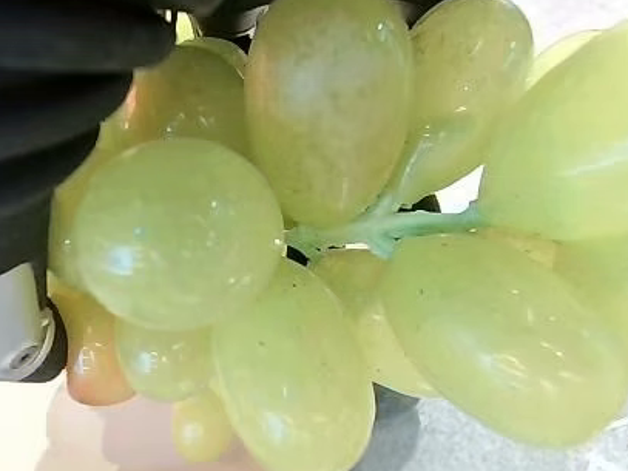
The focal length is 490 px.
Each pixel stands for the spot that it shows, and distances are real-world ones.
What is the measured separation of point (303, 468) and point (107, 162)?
6.1 centimetres

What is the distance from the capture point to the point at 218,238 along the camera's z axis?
75mm

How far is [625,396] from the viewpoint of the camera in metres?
0.082

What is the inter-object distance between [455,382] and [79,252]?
2.58 inches

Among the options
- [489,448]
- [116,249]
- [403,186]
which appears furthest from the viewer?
[489,448]

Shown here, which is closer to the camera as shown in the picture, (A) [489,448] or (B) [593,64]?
(B) [593,64]

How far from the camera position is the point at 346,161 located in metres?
0.084

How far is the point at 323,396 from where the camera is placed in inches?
3.21

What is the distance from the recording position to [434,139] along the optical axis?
0.302ft

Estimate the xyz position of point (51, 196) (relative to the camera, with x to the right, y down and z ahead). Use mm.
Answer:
(-37, -6, 68)

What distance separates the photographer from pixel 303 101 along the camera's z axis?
79 mm

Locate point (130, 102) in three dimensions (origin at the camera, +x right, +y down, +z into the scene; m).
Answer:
(-0.034, -0.025, 0.090)

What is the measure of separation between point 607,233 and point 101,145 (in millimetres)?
88

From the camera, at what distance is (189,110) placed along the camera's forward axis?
90 mm

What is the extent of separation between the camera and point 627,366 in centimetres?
8.3

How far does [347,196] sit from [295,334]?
0.026 m

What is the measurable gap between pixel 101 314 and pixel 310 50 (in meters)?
0.070

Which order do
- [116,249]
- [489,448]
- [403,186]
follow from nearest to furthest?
[116,249]
[403,186]
[489,448]

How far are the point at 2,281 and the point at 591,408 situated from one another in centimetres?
9.4

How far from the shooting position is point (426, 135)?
0.092 metres

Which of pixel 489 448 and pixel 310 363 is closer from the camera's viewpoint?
pixel 310 363

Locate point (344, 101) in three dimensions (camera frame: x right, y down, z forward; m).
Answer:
(0.005, -0.021, 0.079)
